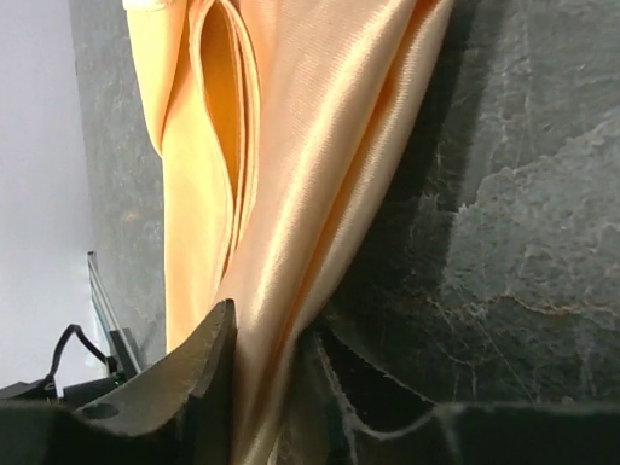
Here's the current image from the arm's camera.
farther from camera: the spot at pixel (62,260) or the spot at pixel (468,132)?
The spot at pixel (62,260).
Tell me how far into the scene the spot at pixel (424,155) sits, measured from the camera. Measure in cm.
11.4 cm.
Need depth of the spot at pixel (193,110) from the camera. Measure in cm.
19.7 cm.
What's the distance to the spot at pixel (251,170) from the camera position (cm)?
17.0 cm.
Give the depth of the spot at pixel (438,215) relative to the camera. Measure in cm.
11.3 cm.
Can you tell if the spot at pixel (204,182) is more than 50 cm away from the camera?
No.
